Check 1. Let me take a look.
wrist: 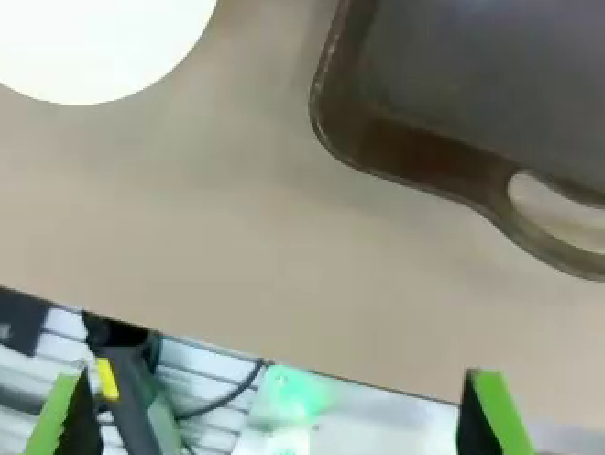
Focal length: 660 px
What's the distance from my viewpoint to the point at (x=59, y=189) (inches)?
approx. 12.0 inches

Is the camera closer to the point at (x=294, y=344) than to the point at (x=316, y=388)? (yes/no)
yes

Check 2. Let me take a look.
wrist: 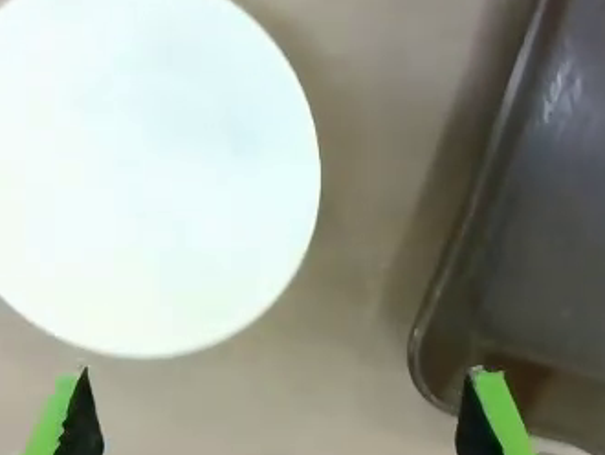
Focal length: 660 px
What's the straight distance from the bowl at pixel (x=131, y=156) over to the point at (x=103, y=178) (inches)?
approx. 0.4 inches

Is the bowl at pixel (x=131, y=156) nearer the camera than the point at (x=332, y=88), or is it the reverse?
the bowl at pixel (x=131, y=156)

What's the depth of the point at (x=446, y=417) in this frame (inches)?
approx. 10.0 inches

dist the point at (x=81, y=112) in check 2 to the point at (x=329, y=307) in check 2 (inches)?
approx. 4.5 inches

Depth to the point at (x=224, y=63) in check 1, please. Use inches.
approx. 10.8 inches

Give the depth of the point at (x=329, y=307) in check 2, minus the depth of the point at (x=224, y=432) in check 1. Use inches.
-13.4 inches

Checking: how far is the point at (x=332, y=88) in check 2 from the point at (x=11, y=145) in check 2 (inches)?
approx. 4.0 inches

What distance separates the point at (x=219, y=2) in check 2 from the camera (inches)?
approx. 6.2 inches

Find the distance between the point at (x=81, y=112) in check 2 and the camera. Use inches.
approx. 6.7 inches

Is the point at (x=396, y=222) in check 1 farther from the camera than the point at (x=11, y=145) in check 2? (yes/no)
yes

